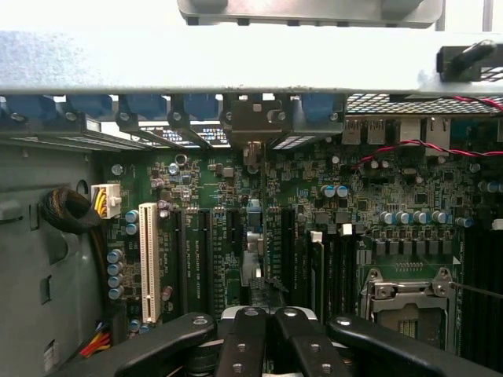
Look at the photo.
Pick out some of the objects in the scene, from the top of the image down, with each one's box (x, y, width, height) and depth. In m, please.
- blue plastic clip: [183, 93, 35, 28], 0.110 m
- blue plastic clip: [300, 93, 35, 29], 0.110 m
- blue plastic clip: [6, 95, 51, 26], 0.109 m
- blue plastic clip: [66, 95, 46, 23], 0.110 m
- green motherboard: [103, 134, 398, 216], 0.236 m
- white power connector: [91, 184, 31, 35], 0.213 m
- black cable bundle: [42, 187, 59, 48], 0.169 m
- white PCI slot: [138, 203, 23, 120], 0.218 m
- black memory slot: [281, 208, 15, 97], 0.234 m
- black memory slot: [198, 209, 16, 106], 0.228 m
- black memory slot: [171, 210, 18, 104], 0.228 m
- blue capacitor: [124, 210, 15, 13], 0.224 m
- blue capacitor: [125, 224, 13, 12], 0.224 m
- blue capacitor: [106, 249, 17, 14], 0.226 m
- blue capacitor: [107, 262, 16, 14], 0.226 m
- blue capacitor: [108, 273, 15, 15], 0.226 m
- blue capacitor: [108, 286, 15, 14], 0.226 m
- blue capacitor: [128, 319, 13, 13], 0.229 m

